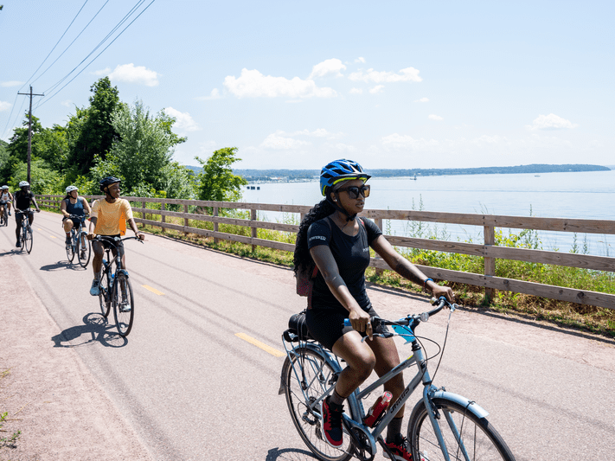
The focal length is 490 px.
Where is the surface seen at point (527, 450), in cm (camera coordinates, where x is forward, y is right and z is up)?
(337, 154, -154)

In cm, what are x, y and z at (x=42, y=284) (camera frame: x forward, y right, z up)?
(987, -531, -108)

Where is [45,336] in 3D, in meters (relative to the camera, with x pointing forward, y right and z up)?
(6.33, -3.37, -1.37)

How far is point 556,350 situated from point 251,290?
522cm

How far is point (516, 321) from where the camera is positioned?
6.79 meters

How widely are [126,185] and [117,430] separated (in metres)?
38.6

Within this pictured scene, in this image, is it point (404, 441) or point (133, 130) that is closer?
point (404, 441)

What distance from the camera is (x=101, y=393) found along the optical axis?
452 centimetres

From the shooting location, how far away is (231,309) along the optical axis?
7.55 m

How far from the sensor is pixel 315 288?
303 centimetres

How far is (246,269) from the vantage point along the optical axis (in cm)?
1141

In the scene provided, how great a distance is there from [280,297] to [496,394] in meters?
4.63

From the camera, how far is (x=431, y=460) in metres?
2.64

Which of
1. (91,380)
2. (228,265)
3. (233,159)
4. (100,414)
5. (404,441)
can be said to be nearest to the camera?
(404,441)

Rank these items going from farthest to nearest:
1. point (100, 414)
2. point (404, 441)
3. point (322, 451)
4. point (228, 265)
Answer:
1. point (228, 265)
2. point (100, 414)
3. point (322, 451)
4. point (404, 441)

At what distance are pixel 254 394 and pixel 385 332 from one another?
2.36 metres

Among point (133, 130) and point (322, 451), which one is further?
point (133, 130)

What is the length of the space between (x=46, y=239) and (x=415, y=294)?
15327 millimetres

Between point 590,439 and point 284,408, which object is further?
point 284,408

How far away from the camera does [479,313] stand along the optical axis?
7259 mm

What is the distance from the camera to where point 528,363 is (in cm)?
509

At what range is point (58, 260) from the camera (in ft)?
43.2

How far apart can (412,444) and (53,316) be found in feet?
21.0
